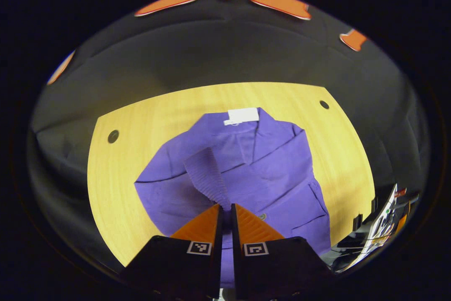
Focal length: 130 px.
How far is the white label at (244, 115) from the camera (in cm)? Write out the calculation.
Physical size ≈ 9.4 cm
Opposite edges: (228, 117), (258, 114)
Size in the image = √((258 − 228)² + (117 − 114)²) = 30 px
Depth = focal length × physical size ÷ size in the image = 130 × 9.4 ÷ 30 = 40.7 cm
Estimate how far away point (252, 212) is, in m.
0.283
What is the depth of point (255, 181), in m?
0.317
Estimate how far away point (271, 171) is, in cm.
33.1
